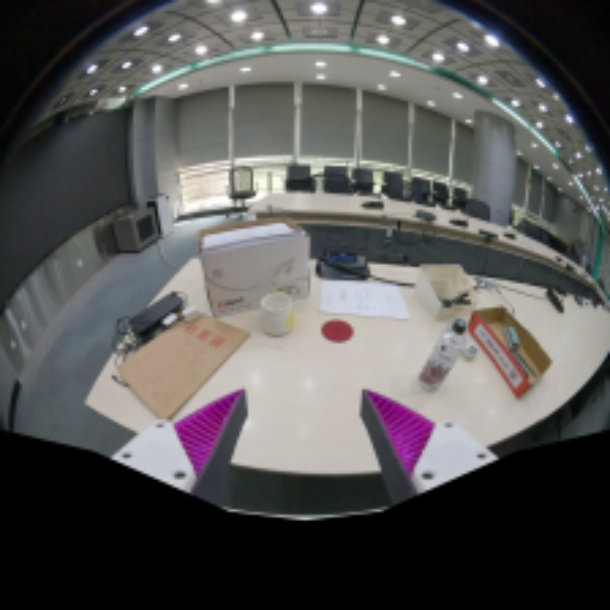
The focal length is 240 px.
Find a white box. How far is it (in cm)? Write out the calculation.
Pixel: (254, 268)
Opposite edges: (205, 274), (309, 253)
Size in pixels = sqrt((309 - 205)^2 + (274 - 253)^2) = 106 px
Real size ≈ 30.8 cm
Depth = focal length * real size / size in pixels = 240 * 30.8 / 106 = 69.7 cm
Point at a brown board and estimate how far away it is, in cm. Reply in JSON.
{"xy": [181, 360], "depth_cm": 54.8}
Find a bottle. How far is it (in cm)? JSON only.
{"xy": [442, 358], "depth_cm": 43.4}
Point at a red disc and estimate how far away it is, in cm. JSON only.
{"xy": [339, 330], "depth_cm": 66.9}
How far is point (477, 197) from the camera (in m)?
3.390
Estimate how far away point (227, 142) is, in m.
3.934
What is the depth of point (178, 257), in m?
2.924
